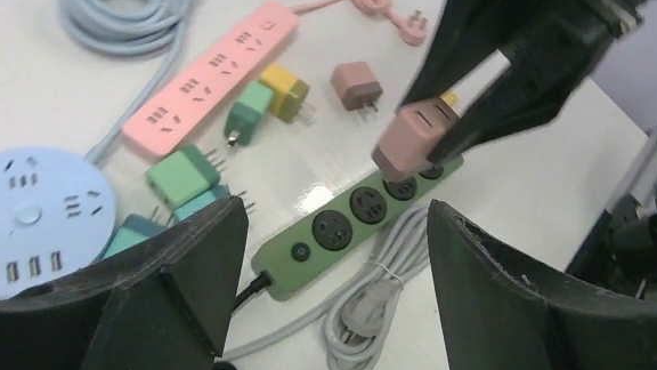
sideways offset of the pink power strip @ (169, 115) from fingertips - Left 6 inches.
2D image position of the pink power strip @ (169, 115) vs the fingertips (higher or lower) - Higher.
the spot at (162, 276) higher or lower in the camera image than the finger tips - Lower.
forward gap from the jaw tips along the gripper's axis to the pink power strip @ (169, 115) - 7 inches.
